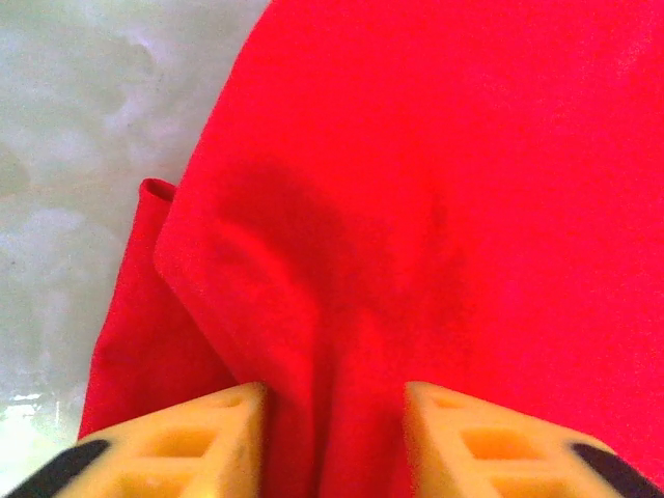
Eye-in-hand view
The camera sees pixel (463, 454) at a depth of 6.1 cm.
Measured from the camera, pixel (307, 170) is 10.5 cm away.
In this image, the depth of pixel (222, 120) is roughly 9.9 cm.
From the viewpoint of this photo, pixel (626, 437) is 13.7 cm away.
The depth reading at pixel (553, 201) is 13.0 cm.
